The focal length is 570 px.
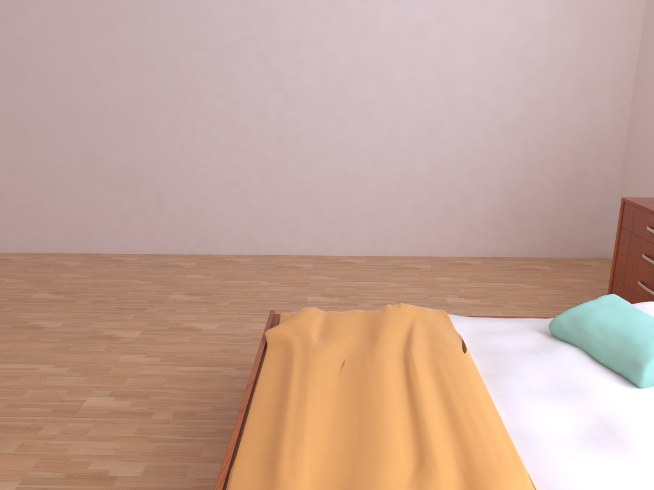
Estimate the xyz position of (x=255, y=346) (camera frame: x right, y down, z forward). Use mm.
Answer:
(-344, 487, 2710)

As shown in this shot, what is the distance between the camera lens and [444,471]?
4.35ft

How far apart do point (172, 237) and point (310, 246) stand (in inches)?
39.5

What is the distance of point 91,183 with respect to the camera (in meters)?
4.03

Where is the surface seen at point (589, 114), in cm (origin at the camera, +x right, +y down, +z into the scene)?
(176, -88, 381)

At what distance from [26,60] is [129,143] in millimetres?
847

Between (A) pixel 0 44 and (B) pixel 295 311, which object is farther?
(A) pixel 0 44

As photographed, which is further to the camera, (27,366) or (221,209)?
(221,209)

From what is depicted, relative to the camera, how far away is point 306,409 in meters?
1.59

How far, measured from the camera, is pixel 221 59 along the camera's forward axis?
3769 mm

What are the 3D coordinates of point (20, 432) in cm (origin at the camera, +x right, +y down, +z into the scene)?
(-111, 68, 205)

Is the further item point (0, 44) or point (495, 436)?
point (0, 44)

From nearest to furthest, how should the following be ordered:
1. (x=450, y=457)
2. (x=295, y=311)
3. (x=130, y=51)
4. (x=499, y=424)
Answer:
(x=450, y=457)
(x=499, y=424)
(x=295, y=311)
(x=130, y=51)

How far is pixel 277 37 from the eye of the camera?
372cm

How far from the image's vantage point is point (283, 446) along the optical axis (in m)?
1.43

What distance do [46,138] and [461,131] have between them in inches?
113

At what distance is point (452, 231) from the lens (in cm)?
406

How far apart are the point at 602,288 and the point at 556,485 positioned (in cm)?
246

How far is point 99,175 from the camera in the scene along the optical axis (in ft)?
13.2

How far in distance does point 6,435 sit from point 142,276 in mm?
1720

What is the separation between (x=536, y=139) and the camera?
3.86 metres

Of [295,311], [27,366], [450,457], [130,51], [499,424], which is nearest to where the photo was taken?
[450,457]

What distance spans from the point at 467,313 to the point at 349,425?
5.66 ft
